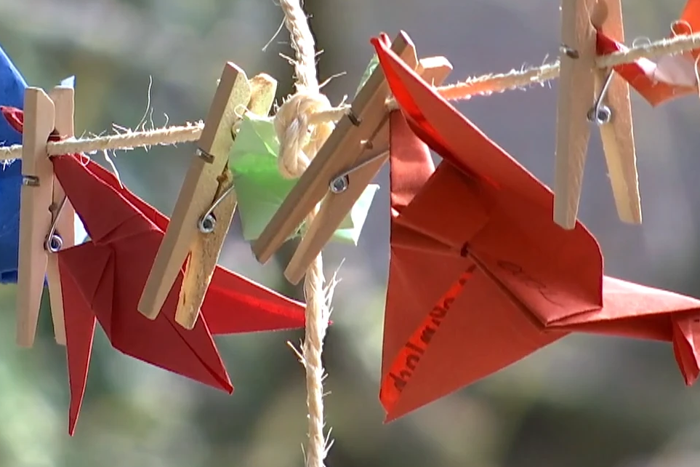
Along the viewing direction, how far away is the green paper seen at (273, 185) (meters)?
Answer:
The depth is 0.505 m.
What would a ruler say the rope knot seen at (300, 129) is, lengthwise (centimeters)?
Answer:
Around 2.4 cm long.
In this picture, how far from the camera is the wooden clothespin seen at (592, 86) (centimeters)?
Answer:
Estimated at 45.8 cm.
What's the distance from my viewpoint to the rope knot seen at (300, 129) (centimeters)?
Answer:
I'd say 50.1 cm.
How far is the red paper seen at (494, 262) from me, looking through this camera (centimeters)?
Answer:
Depth: 46.9 cm.
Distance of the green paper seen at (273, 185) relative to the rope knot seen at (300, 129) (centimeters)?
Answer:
That's roughly 1.6 cm.
